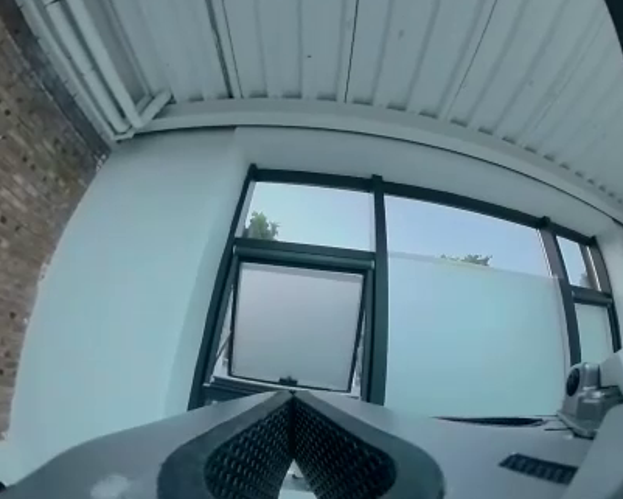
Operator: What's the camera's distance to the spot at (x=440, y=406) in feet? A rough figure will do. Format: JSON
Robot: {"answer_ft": 3}
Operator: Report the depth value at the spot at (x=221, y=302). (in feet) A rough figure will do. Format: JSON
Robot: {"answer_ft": 4}
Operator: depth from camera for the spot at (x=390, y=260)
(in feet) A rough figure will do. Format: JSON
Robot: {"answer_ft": 5}
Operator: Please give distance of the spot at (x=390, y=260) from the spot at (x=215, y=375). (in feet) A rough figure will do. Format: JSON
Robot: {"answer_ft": 4}
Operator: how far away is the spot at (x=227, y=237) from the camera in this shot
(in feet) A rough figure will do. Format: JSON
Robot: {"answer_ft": 5}
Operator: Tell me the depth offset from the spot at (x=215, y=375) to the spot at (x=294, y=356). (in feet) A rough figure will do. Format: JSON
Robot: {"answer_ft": 1}
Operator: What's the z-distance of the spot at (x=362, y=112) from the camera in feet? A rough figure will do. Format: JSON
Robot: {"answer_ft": 5}
